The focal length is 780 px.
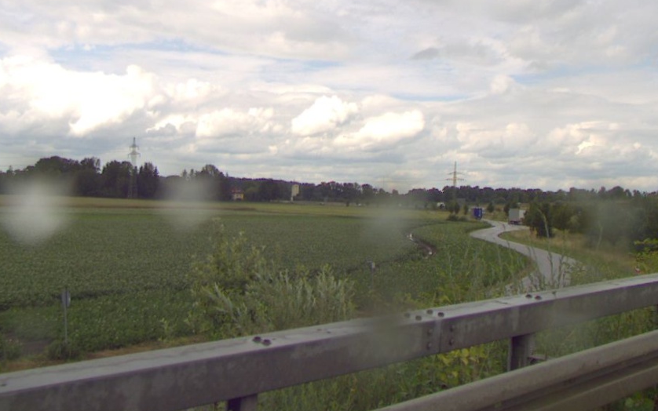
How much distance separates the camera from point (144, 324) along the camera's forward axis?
3196cm

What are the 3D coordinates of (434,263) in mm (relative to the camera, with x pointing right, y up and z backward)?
(8531, -4595, -66756)

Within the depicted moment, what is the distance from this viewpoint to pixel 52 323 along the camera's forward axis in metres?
32.4

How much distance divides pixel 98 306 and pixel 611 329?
31258 millimetres

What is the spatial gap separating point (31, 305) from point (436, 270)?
3148cm

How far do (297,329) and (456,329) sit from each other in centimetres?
2232

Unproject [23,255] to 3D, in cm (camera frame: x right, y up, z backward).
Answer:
(-2558, -404, -6273)

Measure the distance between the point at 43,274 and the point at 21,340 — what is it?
75.7 feet

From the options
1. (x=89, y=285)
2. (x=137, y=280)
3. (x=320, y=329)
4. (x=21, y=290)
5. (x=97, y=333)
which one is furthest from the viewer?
(x=137, y=280)

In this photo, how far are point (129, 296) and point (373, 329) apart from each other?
13.2 meters

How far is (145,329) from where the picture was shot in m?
31.3

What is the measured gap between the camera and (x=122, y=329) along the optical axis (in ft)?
101

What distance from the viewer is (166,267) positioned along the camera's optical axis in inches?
2308

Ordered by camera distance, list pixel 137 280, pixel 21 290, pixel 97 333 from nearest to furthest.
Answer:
1. pixel 97 333
2. pixel 21 290
3. pixel 137 280

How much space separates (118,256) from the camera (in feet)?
207

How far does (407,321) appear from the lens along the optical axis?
14.2 metres

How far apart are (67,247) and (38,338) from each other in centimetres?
4448

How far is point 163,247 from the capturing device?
77199mm

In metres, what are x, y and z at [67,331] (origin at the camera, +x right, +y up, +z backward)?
(-9.42, -4.36, -27.10)

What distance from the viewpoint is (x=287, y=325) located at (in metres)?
36.3

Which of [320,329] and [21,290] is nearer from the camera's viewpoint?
[320,329]

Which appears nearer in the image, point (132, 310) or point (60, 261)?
point (132, 310)

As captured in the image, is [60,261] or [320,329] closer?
[320,329]
